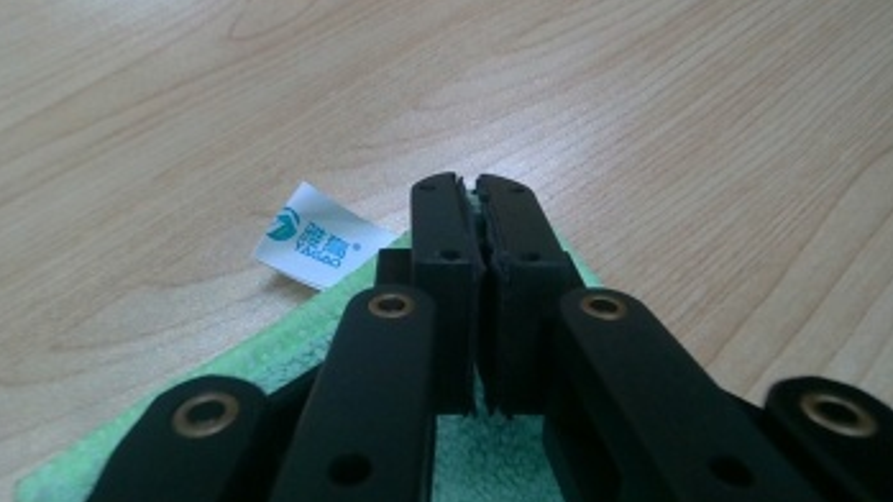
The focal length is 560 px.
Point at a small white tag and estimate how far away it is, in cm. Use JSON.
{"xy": [318, 242], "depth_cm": 12.6}
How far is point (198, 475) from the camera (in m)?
0.052
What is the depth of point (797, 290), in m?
0.151
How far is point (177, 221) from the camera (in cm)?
13.7
